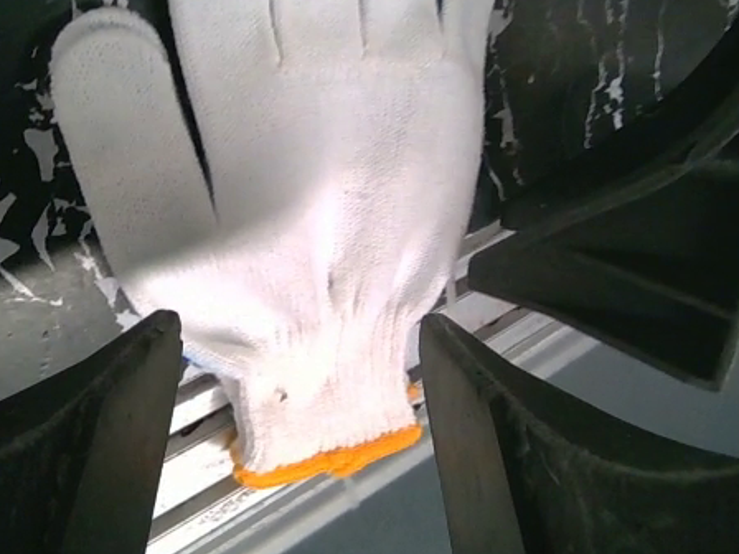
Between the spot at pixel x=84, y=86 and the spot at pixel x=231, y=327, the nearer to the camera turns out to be the spot at pixel x=84, y=86.
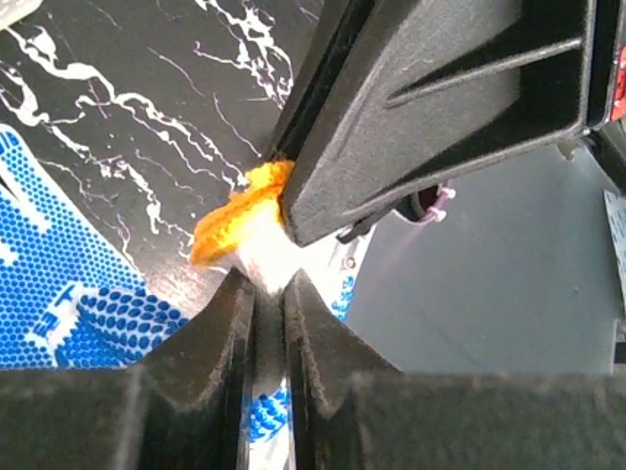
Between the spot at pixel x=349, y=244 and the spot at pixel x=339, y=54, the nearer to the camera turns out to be the spot at pixel x=339, y=54.
